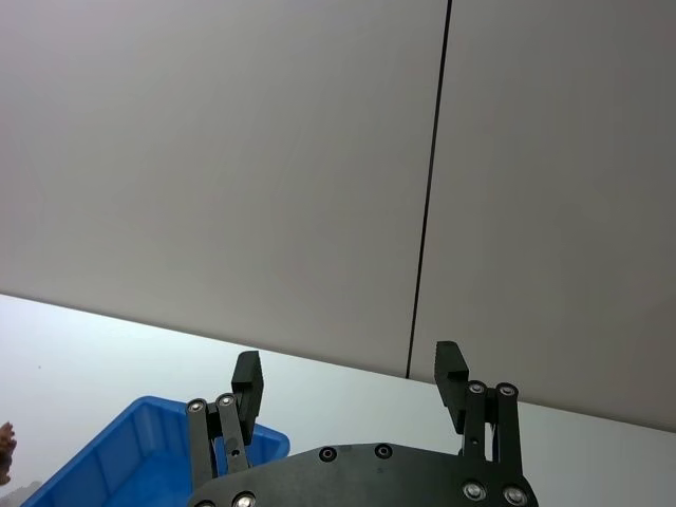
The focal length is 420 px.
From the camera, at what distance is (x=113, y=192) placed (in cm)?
61.6

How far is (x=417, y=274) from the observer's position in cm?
53.8

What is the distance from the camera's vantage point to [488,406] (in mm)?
139

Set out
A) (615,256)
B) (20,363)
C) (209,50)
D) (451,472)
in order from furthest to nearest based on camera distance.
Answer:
(20,363) → (209,50) → (615,256) → (451,472)

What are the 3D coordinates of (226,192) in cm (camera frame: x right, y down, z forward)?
(-14.9, -8.3, 56.7)

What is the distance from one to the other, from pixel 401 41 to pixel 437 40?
0.123 ft

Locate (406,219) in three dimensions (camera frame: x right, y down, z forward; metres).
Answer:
(0.086, -0.043, 0.514)

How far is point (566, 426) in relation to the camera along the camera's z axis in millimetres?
516

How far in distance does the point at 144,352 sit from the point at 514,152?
0.570m

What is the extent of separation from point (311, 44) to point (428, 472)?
472 millimetres

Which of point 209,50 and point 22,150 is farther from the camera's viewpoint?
point 22,150

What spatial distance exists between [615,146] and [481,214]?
148 mm

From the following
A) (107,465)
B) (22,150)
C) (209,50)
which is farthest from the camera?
(22,150)

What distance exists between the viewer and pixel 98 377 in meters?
0.568

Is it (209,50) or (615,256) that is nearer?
(615,256)

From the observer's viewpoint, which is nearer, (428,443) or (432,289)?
(428,443)

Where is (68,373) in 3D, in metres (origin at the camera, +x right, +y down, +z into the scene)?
(-0.373, 0.167, 0.574)

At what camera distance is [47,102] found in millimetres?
587

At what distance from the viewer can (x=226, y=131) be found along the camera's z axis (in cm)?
53.3

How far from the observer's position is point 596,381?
20.72 inches

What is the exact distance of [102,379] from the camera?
56.7cm

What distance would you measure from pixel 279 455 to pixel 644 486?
0.396m

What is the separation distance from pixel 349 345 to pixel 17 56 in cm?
61.6
